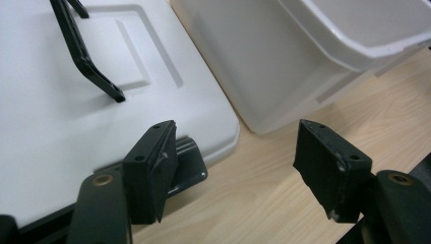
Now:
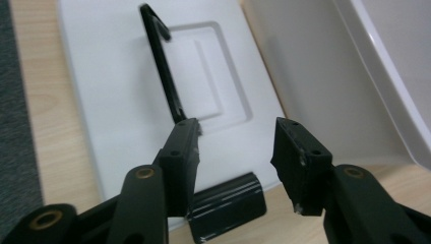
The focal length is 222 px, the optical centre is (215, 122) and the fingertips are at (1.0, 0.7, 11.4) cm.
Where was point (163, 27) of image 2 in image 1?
[76, 1]
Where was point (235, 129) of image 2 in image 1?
[164, 95]
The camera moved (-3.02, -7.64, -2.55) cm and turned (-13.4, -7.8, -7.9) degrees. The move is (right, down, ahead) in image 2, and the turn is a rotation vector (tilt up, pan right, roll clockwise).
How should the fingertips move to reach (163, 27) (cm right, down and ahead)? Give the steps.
In image 1: (76, 1)
Lens distortion: small
Corrected for the turn = (76, 1) rotated by (13.4, 7.8, 7.9) degrees = (117, -84)
Disparity in y = -84 - 27 = -111 px
Pixels from centre = -84 - 122 = -206 px
Depth = (focal length * move down - pixels from centre * move ahead) / disparity = (222 * (-7.64) - (-206) * (-2.55)) / (-111) = (-1696.08 - 525.3) / (-111) = -2221.38 / (-111) = 20.0 cm
Right of the camera = (x - centre x) * depth / focal length = (163 - 215) * 20.0 / 222 = -4.7 cm
Down from the camera = (y - centre y) * depth / focal length = (27 - 122) * 20.0 / 222 = -8.6 cm
Offset = (right, down, depth) - fingertips = (-4.7, -8.6, 20.0) - (1.0, 0.7, 11.4) = (-5.7, -9.3, 8.6) cm
Between the fingers? no
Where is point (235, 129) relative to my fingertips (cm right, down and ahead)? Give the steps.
In image 1: (164, 95)
Lens distortion: small
Corrected for the turn = (164, 95) rotated by (13.4, 7.8, 7.9) degrees = (201, 36)
Disparity in y = 36 - 129 = -93 px
Pixels from centre = 36 - 122 = -86 px
Depth = (focal length * move down - pixels from centre * move ahead) / disparity = (222 * (-7.64) - (-86) * (-2.55)) / (-93) = (-1696.08 - 219.3) / (-93) = -1915.38 / (-93) = 20.6 cm
Right of the camera = (x - centre x) * depth / focal length = (235 - 215) * 20.6 / 222 = 1.9 cm
Down from the camera = (y - centre y) * depth / focal length = (129 - 122) * 20.6 / 222 = 0.6 cm
Offset = (right, down, depth) - fingertips = (1.9, 0.6, 20.6) - (1.0, 0.7, 11.4) = (0.9, -0.1, 9.2) cm
Between the fingers? no
